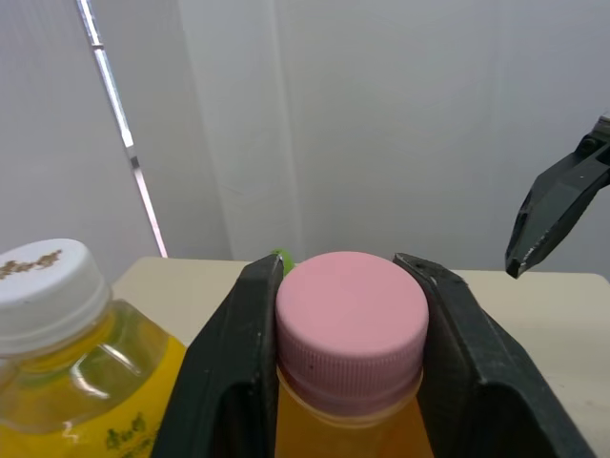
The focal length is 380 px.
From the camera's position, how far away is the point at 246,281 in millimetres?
79

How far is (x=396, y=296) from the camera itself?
0.249ft

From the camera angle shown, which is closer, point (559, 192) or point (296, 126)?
point (559, 192)

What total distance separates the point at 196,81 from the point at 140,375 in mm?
761

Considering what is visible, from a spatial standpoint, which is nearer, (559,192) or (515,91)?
(559,192)

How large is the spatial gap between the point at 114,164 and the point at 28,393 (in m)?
0.816

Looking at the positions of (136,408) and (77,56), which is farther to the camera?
(77,56)

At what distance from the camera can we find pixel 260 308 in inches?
2.78

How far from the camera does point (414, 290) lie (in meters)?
0.077

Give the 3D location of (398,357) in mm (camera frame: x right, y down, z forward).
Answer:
(16, 22, 66)

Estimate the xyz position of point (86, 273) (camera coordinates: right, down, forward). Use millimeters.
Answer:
(-60, 12, 103)

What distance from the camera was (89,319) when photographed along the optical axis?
106mm

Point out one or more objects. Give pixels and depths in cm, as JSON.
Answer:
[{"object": "white-capped yellow bottle", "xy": [57, 325], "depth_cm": 9.8}]

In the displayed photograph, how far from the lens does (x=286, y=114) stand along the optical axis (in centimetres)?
78.4

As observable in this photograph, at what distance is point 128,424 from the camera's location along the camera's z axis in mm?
110

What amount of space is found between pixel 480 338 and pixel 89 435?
4.26 inches

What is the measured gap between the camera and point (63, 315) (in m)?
0.098

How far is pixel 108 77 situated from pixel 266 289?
2.902 ft
